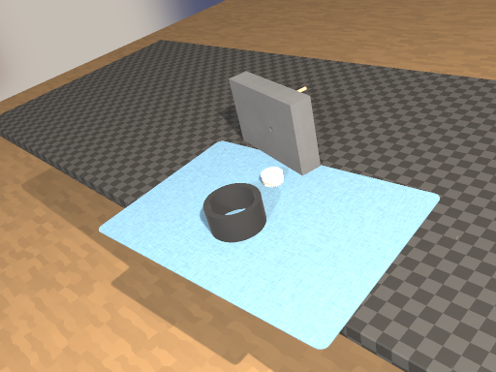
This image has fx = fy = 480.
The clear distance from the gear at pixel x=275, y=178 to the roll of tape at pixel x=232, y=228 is 6 cm.
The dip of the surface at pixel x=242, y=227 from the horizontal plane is 90 degrees.
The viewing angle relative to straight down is 57 degrees.
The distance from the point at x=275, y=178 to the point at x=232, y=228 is 15 cm.
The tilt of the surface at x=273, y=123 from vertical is 1 degree.
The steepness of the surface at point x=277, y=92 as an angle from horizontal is 0 degrees.
